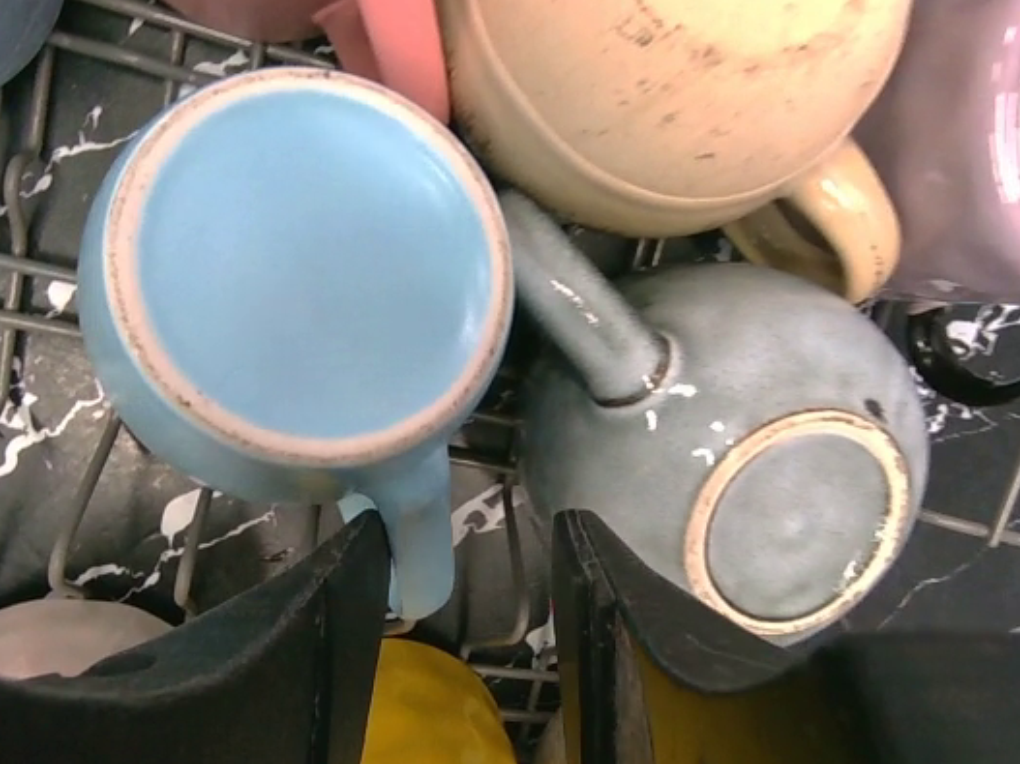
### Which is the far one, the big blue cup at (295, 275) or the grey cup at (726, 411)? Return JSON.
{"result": "grey cup"}

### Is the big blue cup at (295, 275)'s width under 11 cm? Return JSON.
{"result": true}

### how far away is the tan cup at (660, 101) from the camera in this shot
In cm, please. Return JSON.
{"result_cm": 13.4}

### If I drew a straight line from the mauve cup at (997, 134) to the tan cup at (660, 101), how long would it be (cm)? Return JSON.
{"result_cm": 7.3}

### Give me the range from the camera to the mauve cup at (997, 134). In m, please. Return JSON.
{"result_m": 0.151}

